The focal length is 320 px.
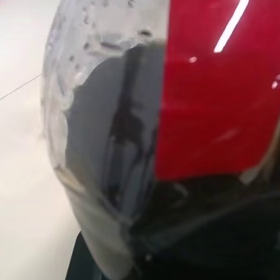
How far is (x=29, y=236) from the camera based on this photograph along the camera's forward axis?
0.18m

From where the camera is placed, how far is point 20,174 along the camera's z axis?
0.22m

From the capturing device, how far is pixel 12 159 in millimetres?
235

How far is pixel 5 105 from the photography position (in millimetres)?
296

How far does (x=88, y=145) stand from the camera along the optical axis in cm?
12.9
